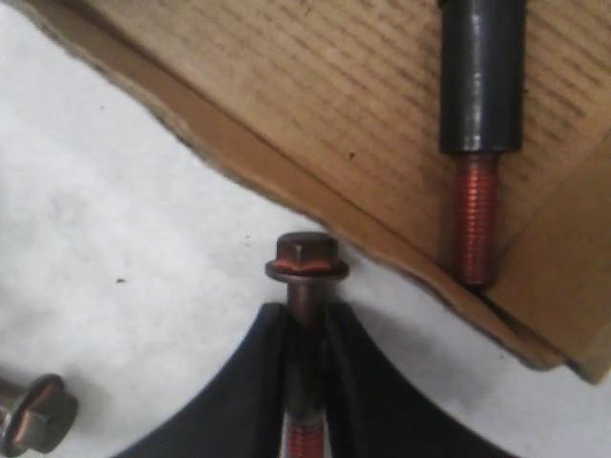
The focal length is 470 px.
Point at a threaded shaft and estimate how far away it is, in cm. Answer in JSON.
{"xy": [478, 169], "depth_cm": 10.8}
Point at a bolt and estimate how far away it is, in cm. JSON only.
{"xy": [39, 410], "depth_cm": 11.3}
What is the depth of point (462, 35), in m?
0.101
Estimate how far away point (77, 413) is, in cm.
12.7
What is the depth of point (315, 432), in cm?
11.7
